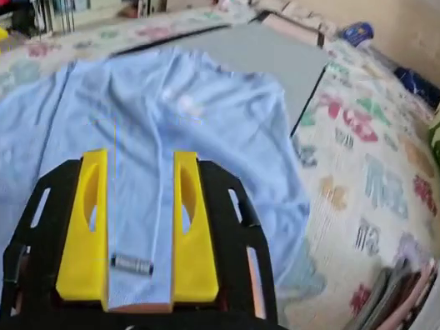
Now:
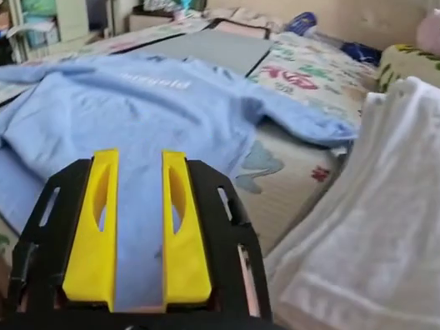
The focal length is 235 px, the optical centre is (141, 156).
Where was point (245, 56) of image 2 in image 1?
[299, 73]
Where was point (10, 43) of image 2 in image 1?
[34, 7]
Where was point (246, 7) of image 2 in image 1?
[299, 1]
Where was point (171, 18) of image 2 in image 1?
[214, 1]
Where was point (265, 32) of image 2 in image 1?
[318, 36]
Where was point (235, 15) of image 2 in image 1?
[286, 9]
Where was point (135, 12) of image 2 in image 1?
out of view
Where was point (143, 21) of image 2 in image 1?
out of view
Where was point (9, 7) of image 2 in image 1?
out of view
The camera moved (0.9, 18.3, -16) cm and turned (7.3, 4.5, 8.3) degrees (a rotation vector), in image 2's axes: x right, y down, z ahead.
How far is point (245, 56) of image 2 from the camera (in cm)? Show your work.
Same point in image 1: (299, 73)
Lens distortion: too large to triangulate
Estimated depth ≈ 102.6 cm
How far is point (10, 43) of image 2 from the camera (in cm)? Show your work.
Same point in image 1: (34, 7)
Lens distortion: too large to triangulate
Estimated depth ≈ 232.6 cm
